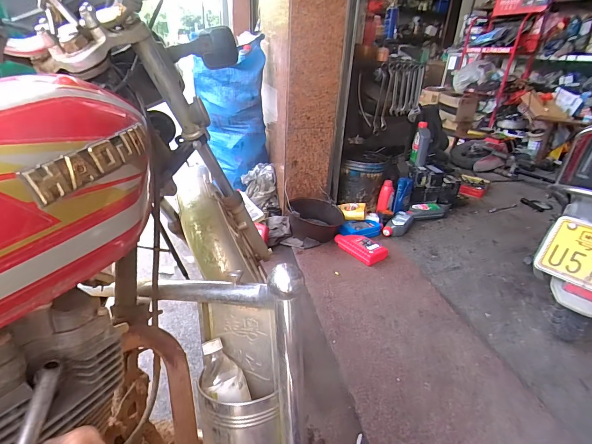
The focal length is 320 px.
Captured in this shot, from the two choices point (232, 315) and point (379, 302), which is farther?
point (379, 302)

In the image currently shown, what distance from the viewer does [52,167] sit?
273 millimetres

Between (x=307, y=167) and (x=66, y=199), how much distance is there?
1.314 metres

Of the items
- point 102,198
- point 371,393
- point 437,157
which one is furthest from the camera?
point 437,157

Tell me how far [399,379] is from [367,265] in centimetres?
55.0

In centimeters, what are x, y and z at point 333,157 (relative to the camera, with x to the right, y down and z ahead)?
(18.5, -31.6, 157.1)

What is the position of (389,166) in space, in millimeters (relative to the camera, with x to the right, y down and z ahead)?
(538, -319, 1844)

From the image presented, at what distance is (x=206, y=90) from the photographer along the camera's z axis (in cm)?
160.2

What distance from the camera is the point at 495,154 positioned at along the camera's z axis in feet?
7.077

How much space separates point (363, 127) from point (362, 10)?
53.3 cm

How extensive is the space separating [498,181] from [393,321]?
1.747 meters

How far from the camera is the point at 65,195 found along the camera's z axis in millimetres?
283

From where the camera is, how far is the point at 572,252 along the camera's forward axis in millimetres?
852

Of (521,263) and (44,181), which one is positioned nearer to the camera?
(44,181)

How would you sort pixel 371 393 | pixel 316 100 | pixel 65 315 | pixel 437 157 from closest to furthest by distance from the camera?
pixel 65 315 < pixel 371 393 < pixel 316 100 < pixel 437 157

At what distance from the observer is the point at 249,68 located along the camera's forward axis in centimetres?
155.2

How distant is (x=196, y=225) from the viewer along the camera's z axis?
0.665 meters

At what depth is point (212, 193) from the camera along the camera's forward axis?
722mm

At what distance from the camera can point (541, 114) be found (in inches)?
86.22

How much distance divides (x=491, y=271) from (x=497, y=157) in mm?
1150

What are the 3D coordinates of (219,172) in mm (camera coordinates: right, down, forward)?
(-166, -107, 695)

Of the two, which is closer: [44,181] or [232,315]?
[44,181]

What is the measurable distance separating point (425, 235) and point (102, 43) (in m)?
1.540
